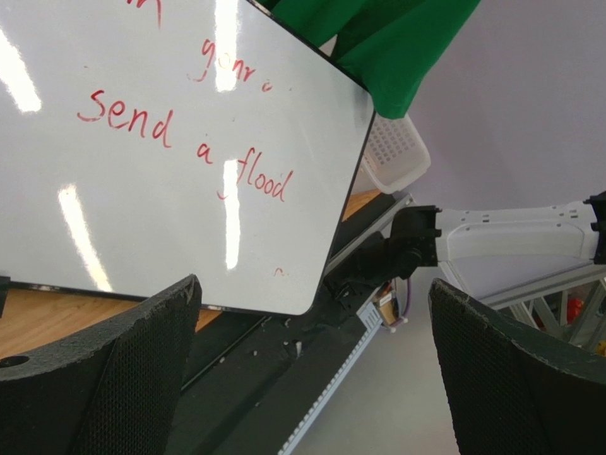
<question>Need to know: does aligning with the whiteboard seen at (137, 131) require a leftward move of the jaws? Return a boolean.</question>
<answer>true</answer>
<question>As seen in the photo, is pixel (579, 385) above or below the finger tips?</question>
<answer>below</answer>
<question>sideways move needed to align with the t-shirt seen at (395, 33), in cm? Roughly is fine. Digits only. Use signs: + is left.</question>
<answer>-8</answer>
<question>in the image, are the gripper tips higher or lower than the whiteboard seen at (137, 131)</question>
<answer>lower</answer>
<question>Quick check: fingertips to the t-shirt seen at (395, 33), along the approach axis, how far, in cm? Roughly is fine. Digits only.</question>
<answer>37</answer>
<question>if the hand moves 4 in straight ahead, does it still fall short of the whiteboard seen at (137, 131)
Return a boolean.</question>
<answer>true</answer>
